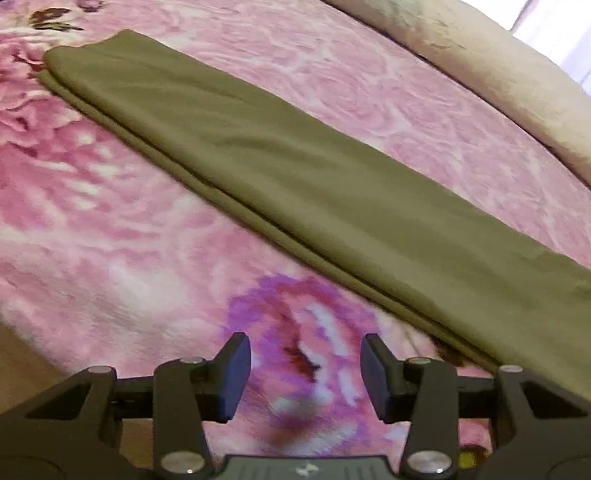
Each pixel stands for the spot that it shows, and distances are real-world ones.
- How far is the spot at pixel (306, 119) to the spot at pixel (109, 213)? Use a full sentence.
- The spot at pixel (306, 119) and the spot at pixel (109, 213) sit about 18.2 cm from each other.
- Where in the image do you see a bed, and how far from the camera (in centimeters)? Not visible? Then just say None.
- (100, 241), 20.0 cm
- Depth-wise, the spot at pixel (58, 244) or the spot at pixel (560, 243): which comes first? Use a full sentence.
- When the spot at pixel (58, 244) and the spot at pixel (560, 243) are compared by distance to the camera, the closer is the spot at pixel (58, 244).
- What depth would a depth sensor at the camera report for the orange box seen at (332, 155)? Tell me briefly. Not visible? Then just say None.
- None
